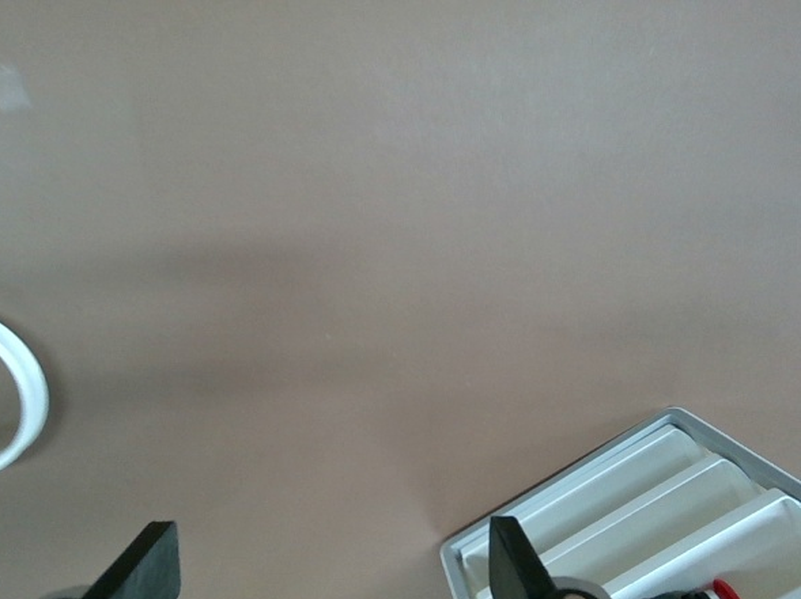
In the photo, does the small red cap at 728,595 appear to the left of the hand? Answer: no
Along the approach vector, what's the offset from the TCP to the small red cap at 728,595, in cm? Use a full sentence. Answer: The forward distance from the fingertips along the gripper's pointing direction to the small red cap at 728,595 is 20.6 centimeters.
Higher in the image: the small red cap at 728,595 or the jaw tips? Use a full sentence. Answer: In the image, the jaw tips appear higher than the small red cap at 728,595.
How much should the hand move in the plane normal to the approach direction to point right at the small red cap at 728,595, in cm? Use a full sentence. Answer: To line the gripper up with the small red cap at 728,595 in its own frame, it should move 27.2 centimeters to the right and 15.0 centimeters down.
